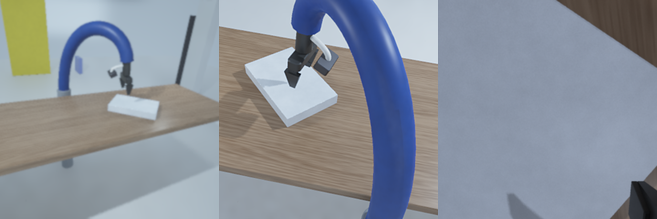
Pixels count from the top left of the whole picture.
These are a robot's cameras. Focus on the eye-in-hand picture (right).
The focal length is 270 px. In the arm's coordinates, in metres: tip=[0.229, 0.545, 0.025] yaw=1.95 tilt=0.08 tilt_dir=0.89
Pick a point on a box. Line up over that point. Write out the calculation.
Box: pixel (533, 116)
Going straight down, the gripper lands at: (525, 128)
Offset right in the picture ~ 0.005 m
Offset up in the picture ~ 0.008 m
Picture right, in the arm's axes = (cos(yaw), sin(yaw)) = (cos(1.95), sin(1.95)) = (-0.370, 0.929)
Picture up, in the arm's axes = (-sin(yaw), cos(yaw)) = (-0.929, -0.370)
Move = offset right * picture right + offset up * picture up = 0.005 * (-0.370, 0.929) + 0.008 * (-0.929, -0.370) = (-0.009, 0.002) m
Goal = tip + move = (0.229, 0.545) + (-0.009, 0.002) = (0.220, 0.547) m
Distance to move = sqrt((-0.009)**2 + 0.002**2) = 0.009 m
Lined up before moving (within 0.02 m)? 0.009 < 0.02, so yes
